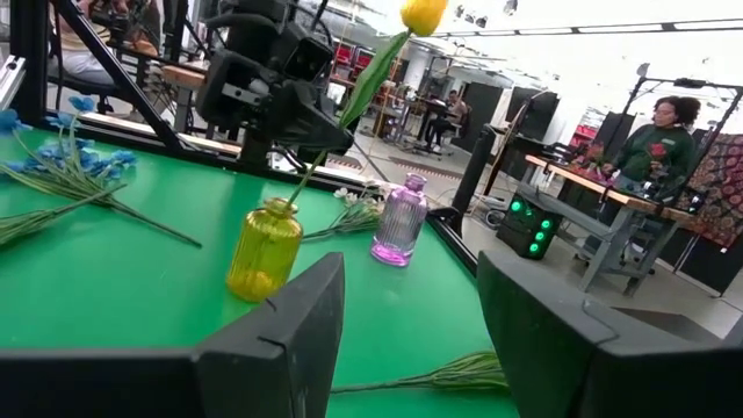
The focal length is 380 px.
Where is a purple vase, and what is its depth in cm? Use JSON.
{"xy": [406, 204], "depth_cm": 52.5}
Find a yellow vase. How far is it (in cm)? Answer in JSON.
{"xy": [264, 257], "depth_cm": 36.0}
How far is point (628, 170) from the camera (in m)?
3.21
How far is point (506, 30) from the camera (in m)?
5.28
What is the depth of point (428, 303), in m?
0.47
